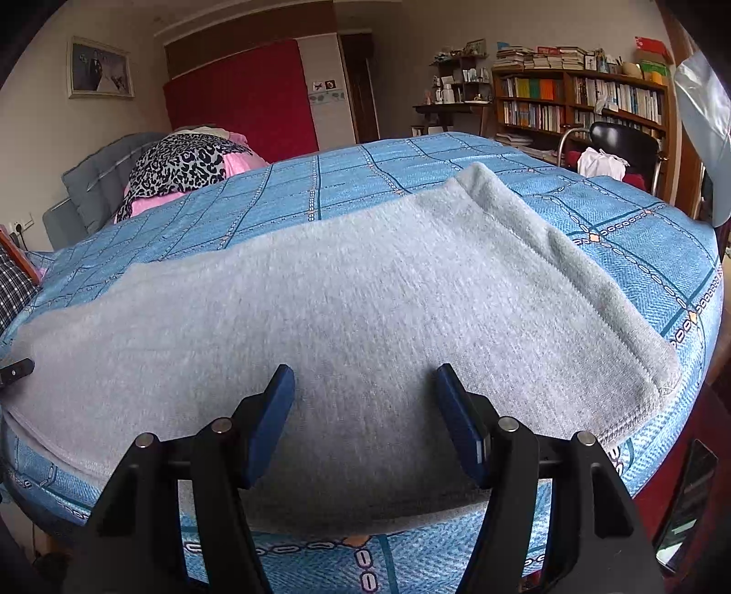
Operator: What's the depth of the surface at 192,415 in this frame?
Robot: 108 millimeters.
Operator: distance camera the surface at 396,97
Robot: 3704 millimeters.
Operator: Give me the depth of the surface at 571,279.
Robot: 129 millimeters.
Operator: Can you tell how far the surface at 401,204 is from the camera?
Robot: 232 millimeters.
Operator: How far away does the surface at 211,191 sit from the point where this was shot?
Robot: 637 millimeters.
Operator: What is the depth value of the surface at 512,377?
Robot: 107 millimeters.
